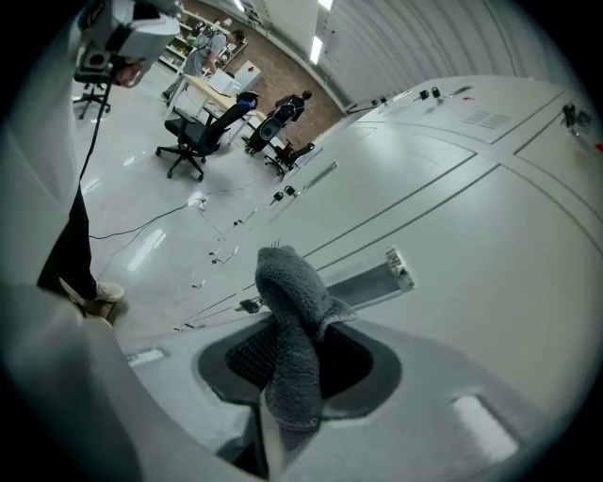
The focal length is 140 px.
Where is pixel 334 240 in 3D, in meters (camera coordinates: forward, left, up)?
(0.175, -0.041, 0.000)

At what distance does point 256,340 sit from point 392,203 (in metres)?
0.175

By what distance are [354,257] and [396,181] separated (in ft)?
0.378

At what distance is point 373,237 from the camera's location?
135mm

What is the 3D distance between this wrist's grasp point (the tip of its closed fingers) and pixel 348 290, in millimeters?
53

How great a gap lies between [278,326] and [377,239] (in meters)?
0.117

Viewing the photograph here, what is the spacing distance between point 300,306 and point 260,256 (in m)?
0.047

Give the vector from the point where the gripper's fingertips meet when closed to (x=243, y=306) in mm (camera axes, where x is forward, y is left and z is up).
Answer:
(58, 67, -32)

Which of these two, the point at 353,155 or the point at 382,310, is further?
the point at 353,155

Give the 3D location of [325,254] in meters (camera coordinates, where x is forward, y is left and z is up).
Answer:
(0.172, -0.030, -0.018)

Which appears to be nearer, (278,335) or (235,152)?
(278,335)

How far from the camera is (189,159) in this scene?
131.3 cm

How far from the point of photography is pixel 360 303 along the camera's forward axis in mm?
107

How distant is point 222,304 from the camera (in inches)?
12.41

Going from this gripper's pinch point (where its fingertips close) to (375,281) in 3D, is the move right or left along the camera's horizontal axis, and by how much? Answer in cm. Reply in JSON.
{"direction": "right", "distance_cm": 6.9}

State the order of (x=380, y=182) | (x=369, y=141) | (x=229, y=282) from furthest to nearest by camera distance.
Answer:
1. (x=229, y=282)
2. (x=369, y=141)
3. (x=380, y=182)

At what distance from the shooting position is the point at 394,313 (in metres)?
0.084

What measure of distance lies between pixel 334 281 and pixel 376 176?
165mm

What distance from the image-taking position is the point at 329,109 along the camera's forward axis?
3558mm

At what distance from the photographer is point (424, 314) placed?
0.226 feet

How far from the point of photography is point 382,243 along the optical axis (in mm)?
124

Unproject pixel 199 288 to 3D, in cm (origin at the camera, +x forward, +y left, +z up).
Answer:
(71.7, 60.7, -28.8)

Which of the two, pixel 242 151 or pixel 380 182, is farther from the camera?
pixel 242 151

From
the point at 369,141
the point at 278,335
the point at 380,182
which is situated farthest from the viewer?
the point at 369,141

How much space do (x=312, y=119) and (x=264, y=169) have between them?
2681mm

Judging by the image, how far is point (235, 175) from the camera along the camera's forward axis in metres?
2.094

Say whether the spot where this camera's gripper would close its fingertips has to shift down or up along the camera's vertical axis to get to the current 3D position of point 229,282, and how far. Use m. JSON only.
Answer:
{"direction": "down", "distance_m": 0.068}
